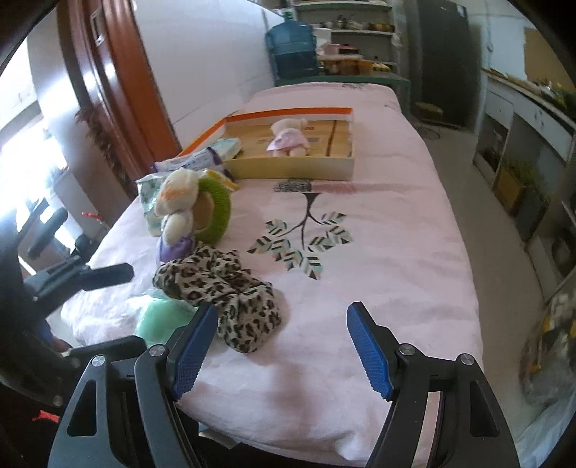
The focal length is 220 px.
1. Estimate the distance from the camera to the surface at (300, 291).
The surface at (300, 291) sits 179 mm from the camera.
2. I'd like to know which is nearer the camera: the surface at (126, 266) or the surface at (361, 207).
Looking at the surface at (126, 266) and the surface at (361, 207), what sits nearer the lens is the surface at (126, 266).
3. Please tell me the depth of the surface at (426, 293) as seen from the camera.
In this image, the depth of the surface at (426, 293) is roughly 154 mm.
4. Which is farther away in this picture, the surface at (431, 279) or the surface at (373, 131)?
When the surface at (431, 279) and the surface at (373, 131) are compared by camera distance, the farther is the surface at (373, 131).
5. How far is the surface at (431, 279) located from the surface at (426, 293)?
The Euclidean distance from the surface at (431, 279) to the surface at (426, 293) measures 16 mm.
